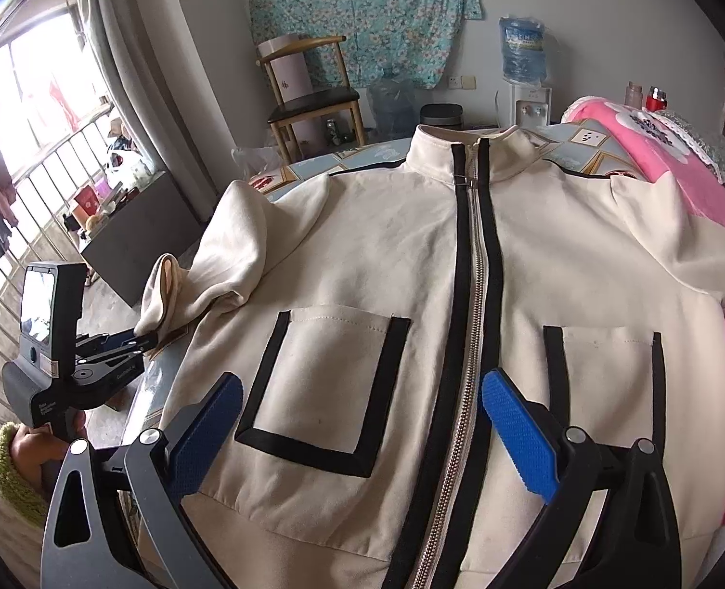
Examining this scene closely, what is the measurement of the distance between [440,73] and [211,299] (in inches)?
68.88

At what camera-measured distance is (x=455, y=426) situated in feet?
0.557

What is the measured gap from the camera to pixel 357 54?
133.7cm

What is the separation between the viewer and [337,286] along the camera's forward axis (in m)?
0.268

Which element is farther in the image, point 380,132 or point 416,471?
point 380,132

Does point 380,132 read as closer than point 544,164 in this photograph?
No

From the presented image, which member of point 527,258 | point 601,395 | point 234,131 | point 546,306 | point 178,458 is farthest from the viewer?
point 234,131

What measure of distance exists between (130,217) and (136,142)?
15.51 inches

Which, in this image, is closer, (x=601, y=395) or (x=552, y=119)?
(x=601, y=395)

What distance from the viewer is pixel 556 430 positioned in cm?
6.6

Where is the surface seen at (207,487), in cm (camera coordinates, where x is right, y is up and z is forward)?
(-11.4, -14.3, 16.2)

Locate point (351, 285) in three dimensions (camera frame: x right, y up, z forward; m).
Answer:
(-0.010, 0.008, 0.264)

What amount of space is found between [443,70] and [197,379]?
189.3 cm

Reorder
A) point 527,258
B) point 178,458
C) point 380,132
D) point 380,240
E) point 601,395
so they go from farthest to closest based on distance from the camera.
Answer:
point 380,132
point 380,240
point 527,258
point 601,395
point 178,458

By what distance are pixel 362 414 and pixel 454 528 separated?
99 mm

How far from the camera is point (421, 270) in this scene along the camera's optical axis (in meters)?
0.264

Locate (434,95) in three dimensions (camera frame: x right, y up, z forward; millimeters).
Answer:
(440, 1201, 1458)

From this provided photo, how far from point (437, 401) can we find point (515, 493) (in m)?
0.081

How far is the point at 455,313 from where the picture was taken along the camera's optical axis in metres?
0.222

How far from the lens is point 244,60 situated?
122.5cm

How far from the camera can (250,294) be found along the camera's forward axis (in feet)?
0.962

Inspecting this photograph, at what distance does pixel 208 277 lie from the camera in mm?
308

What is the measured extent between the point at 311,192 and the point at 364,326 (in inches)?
9.05
